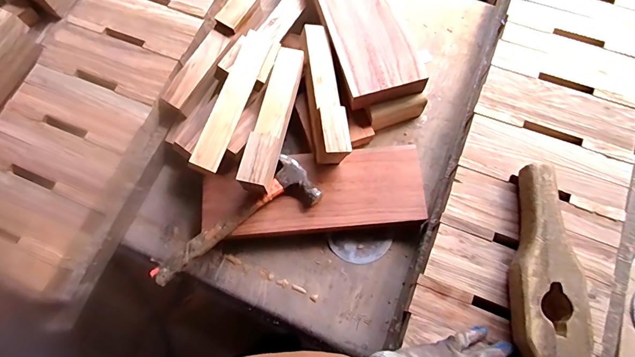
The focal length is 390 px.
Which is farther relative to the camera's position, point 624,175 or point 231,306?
point 231,306

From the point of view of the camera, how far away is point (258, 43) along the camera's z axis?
0.659m

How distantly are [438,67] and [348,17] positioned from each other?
0.215m

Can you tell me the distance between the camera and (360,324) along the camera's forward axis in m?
0.638

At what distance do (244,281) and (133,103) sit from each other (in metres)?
0.366

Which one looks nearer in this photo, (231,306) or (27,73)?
(27,73)

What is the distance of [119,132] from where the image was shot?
2.191ft

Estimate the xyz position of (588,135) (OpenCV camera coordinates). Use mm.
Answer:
(434, -68, 622)

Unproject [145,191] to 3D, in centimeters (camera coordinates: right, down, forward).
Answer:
(-31.3, 2.4, 70.9)

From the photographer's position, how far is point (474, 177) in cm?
61.0

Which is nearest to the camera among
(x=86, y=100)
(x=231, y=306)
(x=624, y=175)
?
(x=624, y=175)

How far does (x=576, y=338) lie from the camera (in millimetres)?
485

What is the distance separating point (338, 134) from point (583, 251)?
15.89 inches

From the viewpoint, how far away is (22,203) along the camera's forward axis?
2.074 ft

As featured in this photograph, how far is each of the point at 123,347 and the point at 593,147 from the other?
1306 millimetres

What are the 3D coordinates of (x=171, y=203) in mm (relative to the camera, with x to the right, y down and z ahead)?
(-269, 47, 717)

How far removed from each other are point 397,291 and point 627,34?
590 mm

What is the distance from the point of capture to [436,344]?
524 millimetres

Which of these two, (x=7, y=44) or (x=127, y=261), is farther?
(x=127, y=261)

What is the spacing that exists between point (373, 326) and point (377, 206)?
0.644ft

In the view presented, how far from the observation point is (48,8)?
0.834 m

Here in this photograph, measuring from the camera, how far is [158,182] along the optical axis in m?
0.723

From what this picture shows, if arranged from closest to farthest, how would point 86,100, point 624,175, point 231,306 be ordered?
point 624,175, point 86,100, point 231,306
